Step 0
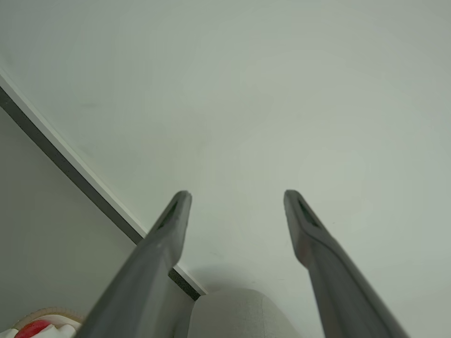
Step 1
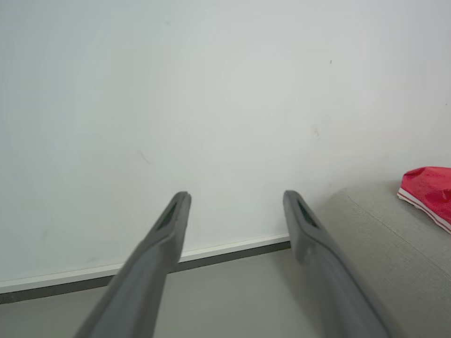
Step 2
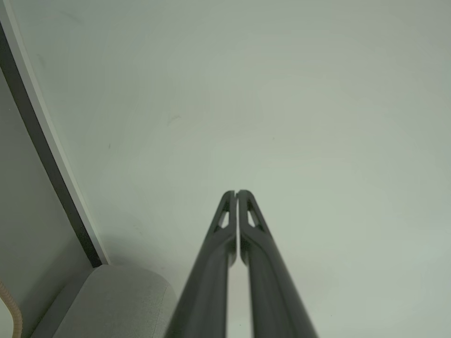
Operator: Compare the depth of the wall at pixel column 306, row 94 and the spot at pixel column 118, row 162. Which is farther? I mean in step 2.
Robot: The spot at pixel column 118, row 162
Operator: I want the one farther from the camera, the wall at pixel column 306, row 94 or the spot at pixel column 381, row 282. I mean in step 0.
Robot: The spot at pixel column 381, row 282
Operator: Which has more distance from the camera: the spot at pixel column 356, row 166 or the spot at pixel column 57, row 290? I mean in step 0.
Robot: The spot at pixel column 356, row 166
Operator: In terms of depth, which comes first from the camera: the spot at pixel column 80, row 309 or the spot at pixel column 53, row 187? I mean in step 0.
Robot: The spot at pixel column 80, row 309
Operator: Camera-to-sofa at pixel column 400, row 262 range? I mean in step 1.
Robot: 40.0 centimeters
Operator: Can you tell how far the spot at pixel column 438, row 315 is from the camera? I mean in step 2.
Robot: 91.1 centimeters
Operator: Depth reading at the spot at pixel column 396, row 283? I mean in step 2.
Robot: 81.6 centimeters
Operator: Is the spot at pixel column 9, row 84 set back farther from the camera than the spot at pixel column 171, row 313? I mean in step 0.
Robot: No
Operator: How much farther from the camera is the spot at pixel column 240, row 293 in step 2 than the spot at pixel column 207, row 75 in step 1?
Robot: 39.9 centimeters
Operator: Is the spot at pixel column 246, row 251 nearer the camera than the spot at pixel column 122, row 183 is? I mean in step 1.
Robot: No
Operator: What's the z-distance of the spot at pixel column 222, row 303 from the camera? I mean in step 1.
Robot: 59.0 centimeters
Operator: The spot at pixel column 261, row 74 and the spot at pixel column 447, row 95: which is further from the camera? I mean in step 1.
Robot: The spot at pixel column 447, row 95
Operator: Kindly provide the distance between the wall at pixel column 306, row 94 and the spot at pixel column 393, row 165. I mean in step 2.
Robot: 31.4 centimeters
